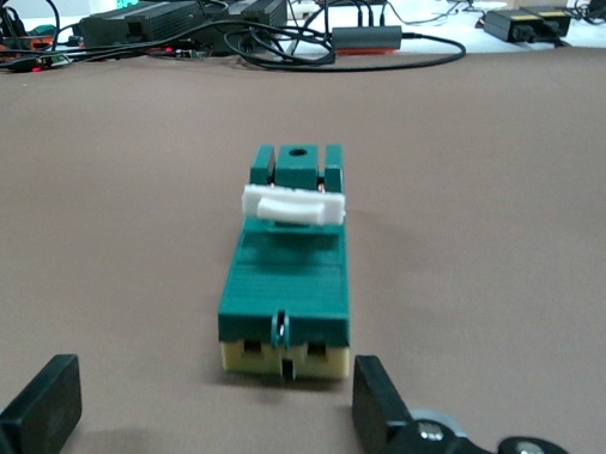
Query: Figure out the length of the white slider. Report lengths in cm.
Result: 3.8 centimetres.
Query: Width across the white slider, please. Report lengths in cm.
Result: 1.2 centimetres.
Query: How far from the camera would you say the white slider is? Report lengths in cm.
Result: 16.9 centimetres.
